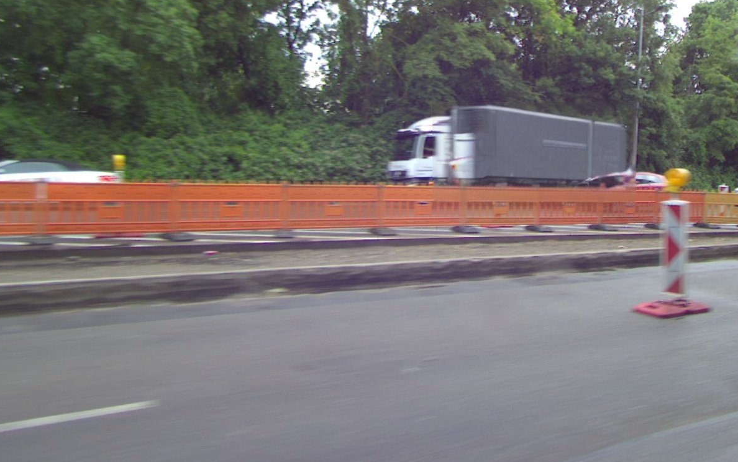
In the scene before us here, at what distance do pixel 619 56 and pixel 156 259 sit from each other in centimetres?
2769

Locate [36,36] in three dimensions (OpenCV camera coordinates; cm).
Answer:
(-1210, -691, 2366)

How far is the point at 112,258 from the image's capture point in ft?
35.8

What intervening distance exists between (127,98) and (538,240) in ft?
63.2

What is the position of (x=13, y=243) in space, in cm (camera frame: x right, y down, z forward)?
(-598, 17, 1130)

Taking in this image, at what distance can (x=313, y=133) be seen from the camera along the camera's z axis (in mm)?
28175

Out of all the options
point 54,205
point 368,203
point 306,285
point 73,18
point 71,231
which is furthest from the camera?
point 73,18

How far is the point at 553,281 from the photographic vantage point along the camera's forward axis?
8464 millimetres

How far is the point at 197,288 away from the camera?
8.16 m

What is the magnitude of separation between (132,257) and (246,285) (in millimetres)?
3545

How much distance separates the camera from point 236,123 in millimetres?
28892

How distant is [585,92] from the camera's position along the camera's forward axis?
31.0m

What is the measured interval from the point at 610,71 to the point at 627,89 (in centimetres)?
139

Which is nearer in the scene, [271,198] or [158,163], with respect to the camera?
[271,198]

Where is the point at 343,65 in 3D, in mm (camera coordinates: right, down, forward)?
(-1229, -7866, 30146)

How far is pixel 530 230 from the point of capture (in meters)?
14.4

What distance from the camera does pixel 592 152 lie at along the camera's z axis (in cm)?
2591

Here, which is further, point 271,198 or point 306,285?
point 271,198

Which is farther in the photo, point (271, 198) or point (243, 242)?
point (271, 198)

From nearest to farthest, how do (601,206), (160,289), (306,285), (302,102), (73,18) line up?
(160,289) → (306,285) → (601,206) → (73,18) → (302,102)

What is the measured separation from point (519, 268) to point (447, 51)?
78.1ft

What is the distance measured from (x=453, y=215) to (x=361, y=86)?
58.3ft

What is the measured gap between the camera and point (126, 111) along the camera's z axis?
2586cm
